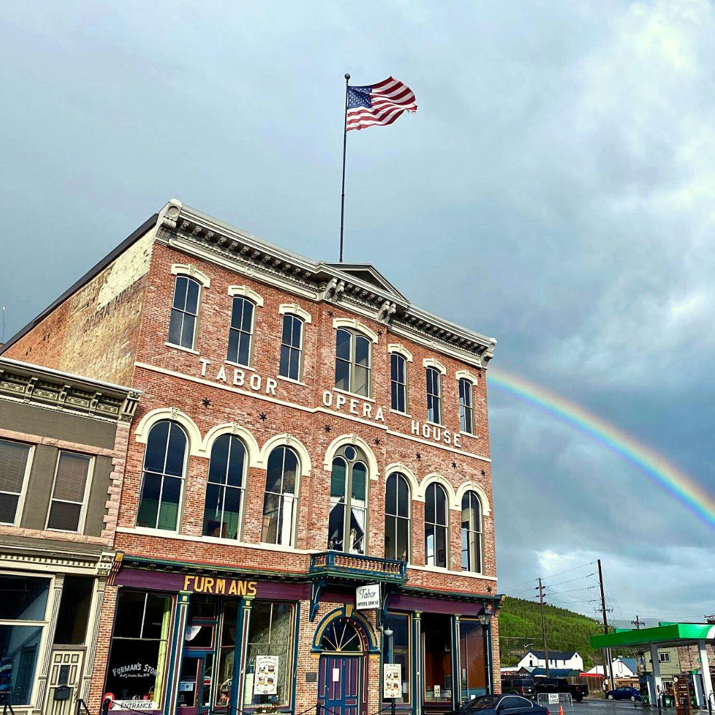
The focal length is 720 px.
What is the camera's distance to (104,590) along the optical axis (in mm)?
18844

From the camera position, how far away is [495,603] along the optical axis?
97.1ft

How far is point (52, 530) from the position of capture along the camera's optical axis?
18.4 metres

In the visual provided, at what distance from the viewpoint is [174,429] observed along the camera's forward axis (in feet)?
70.7

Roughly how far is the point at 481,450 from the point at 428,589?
23.7 ft

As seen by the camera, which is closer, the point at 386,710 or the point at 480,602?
the point at 386,710

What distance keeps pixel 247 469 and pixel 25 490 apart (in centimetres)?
669

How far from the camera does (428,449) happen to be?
1146 inches

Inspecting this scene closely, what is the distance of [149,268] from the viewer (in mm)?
22453

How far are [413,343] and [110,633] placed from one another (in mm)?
16598

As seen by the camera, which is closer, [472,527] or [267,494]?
[267,494]

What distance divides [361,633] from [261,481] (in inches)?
247

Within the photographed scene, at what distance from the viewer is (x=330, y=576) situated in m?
22.4

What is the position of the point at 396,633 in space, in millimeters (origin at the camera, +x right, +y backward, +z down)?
(1386, -25688, 9890)

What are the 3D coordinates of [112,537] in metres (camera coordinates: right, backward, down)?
(-6.58, -19.27, 4.82)

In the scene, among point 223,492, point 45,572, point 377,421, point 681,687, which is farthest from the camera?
point 681,687

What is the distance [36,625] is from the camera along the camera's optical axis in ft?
57.8

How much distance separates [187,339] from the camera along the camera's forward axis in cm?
2294

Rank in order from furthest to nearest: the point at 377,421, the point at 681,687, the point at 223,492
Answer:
the point at 681,687 → the point at 377,421 → the point at 223,492

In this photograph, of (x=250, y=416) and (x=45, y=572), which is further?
(x=250, y=416)

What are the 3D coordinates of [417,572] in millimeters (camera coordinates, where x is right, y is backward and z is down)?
(2230, -26719, 7996)

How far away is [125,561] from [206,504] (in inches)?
121

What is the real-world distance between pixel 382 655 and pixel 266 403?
9.48 m
